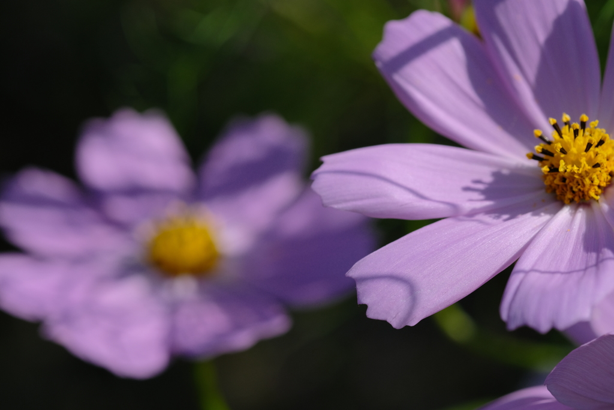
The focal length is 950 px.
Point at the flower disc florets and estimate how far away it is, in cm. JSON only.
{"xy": [183, 247], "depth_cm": 18.7}
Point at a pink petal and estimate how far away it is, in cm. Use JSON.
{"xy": [423, 180], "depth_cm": 11.8}
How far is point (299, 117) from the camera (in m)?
0.221
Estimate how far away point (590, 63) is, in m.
0.118
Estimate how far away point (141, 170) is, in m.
0.199
